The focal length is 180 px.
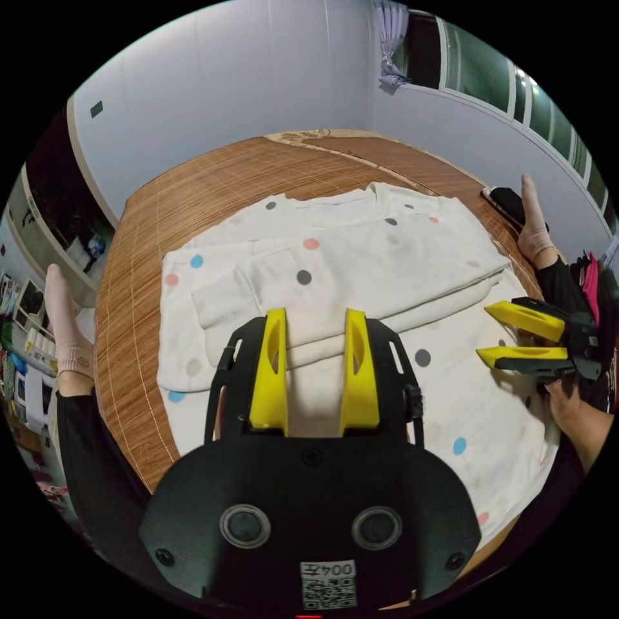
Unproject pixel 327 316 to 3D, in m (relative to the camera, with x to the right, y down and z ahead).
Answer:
(0.019, 0.000, 0.222)

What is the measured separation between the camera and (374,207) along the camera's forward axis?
355 millimetres

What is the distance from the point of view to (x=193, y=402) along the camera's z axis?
0.17 meters

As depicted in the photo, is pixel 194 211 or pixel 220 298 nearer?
pixel 220 298

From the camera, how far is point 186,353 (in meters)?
0.19

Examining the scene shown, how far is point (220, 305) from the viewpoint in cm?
22.8

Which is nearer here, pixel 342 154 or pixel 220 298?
pixel 220 298

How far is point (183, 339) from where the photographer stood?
20.1 centimetres

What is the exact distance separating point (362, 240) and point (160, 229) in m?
0.53

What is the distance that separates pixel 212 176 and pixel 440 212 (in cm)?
81.6

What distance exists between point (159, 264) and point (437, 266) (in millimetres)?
528

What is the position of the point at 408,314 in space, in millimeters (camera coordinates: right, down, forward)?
(128, -2, 221)

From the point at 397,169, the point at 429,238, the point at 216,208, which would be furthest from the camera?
the point at 397,169

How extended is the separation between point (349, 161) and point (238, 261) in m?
0.63

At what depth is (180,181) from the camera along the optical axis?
1.914 feet

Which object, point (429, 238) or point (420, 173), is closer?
point (429, 238)

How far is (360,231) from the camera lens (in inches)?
11.66

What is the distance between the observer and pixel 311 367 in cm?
20.1

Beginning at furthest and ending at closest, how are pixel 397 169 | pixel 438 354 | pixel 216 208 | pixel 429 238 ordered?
pixel 397 169 > pixel 216 208 > pixel 429 238 > pixel 438 354

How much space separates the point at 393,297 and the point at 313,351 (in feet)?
0.43

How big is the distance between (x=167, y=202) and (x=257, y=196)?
1.372ft

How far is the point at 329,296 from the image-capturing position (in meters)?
0.24

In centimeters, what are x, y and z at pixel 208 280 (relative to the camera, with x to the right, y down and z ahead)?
(-15.6, -5.3, 24.8)
